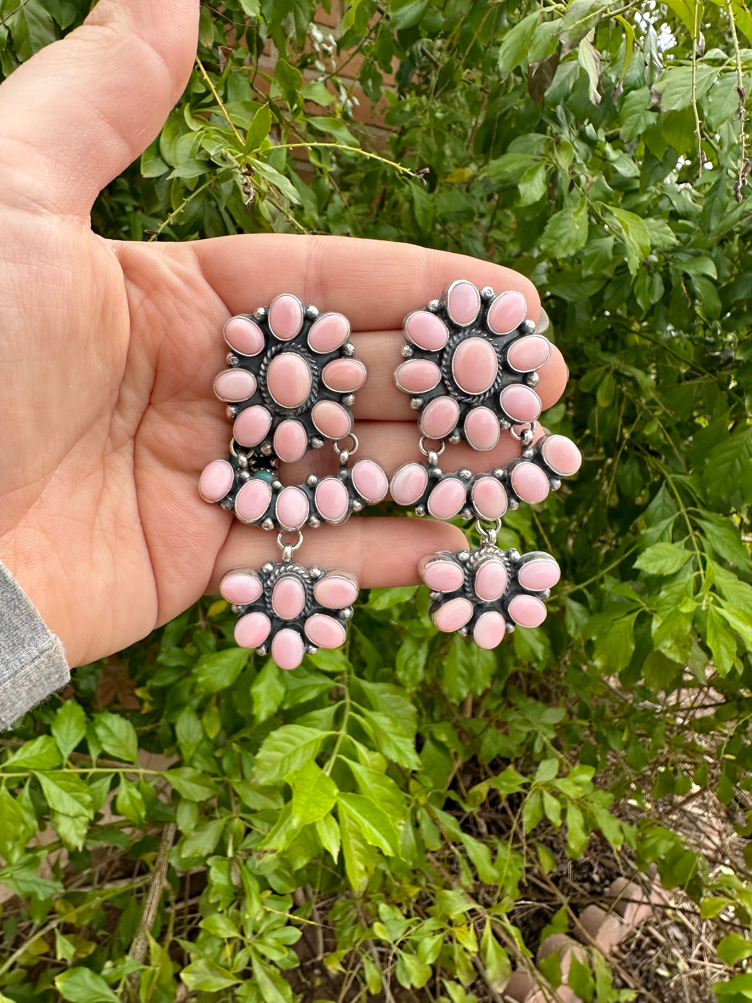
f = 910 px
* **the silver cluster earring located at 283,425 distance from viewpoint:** 0.20 meters.
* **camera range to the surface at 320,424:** 0.20 meters.
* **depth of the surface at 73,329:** 0.18 meters.
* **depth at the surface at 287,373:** 0.19 meters.
